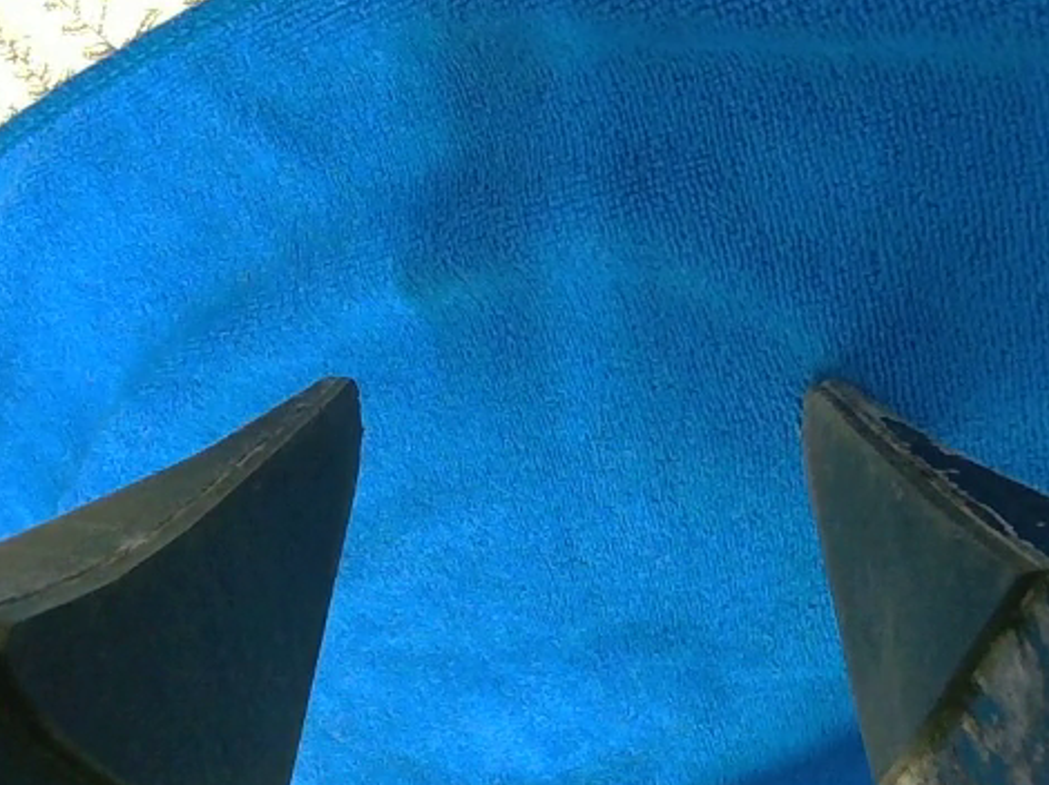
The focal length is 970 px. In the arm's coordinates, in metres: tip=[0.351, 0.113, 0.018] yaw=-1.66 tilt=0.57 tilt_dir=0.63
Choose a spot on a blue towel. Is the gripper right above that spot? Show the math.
Blue towel: pixel (940, 79)
Going straight down, the gripper lands at: (620, 342)
Offset right in the image ≈ 0.044 m
Offset up in the image ≈ 0.050 m
Image right, in the arm's axes = (cos(yaw), sin(yaw)) = (cos(-1.66), sin(-1.66)) = (-0.089, -0.996)
Image up, in the arm's axes = (-sin(yaw), cos(yaw)) = (0.996, -0.089)
Move = offset right × image right + offset up × image up = 0.044 × (-0.089, -0.996) + 0.050 × (0.996, -0.089) = (0.046, -0.048) m
New position = tip + move = (0.351, 0.113) + (0.046, -0.048) = (0.397, 0.065) m
Length of the move = √(0.046² + (-0.048)²) = 0.066 m
Lined up (within 0.02 m)? 0.066 ≥ 0.02, so no
